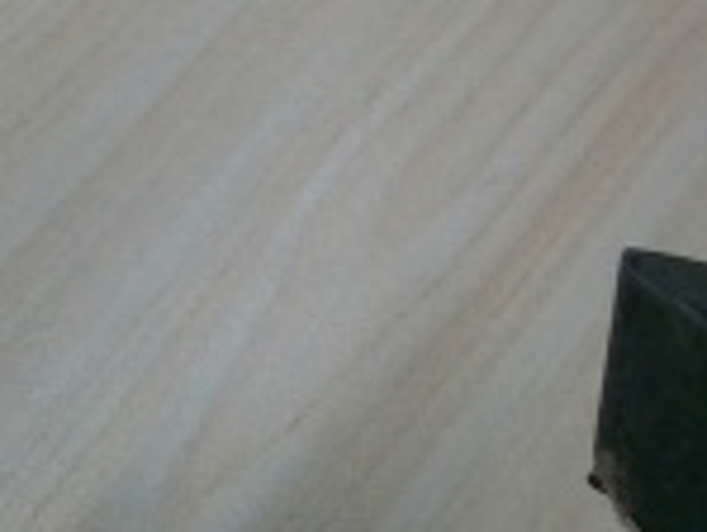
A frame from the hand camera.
How far apart are point (173, 477) and point (415, 315) in real space, point to point? Answer in cm. No need to be exact. Digits only.
=> 4
Quick one: point (173, 477) or point (548, 16), which is farther out from the camera?
=> point (548, 16)
Check whether the distance from the camera to point (415, 315) is below 27 cm.
=> Yes
